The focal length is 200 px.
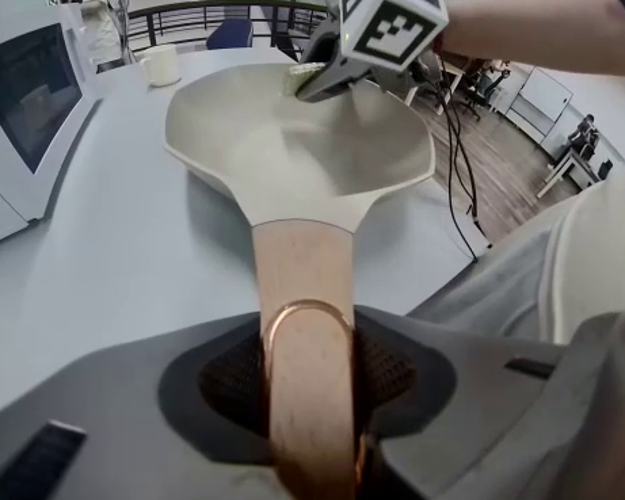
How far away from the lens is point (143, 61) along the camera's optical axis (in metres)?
0.244

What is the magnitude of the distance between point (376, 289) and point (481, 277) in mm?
152

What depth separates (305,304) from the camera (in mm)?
106

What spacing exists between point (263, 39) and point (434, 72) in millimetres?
2940

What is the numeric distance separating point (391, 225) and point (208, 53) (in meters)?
0.832

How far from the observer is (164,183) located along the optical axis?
0.690 ft

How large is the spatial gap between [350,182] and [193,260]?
198 millimetres

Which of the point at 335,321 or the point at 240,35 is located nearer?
the point at 335,321

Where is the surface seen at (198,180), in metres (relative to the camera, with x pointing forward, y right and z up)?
(0.219, -0.141, 0.081)

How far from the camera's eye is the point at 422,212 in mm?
261

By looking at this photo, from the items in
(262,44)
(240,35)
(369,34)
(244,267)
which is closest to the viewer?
(369,34)

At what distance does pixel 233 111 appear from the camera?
23.1 cm

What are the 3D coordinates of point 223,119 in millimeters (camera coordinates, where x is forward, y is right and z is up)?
(224, -122, 173)

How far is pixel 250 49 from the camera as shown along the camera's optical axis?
51.2 cm

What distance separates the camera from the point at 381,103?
0.227m

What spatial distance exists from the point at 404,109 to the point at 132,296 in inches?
14.51

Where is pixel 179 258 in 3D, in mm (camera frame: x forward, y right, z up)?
(178, -128, -12)

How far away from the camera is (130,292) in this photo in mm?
154

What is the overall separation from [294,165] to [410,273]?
0.614ft

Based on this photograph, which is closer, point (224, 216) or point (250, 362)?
point (250, 362)

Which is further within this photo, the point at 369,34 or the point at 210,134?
the point at 210,134

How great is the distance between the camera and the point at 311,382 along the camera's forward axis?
96 mm

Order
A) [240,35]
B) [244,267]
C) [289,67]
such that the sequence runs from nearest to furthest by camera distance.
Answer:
[244,267] < [289,67] < [240,35]
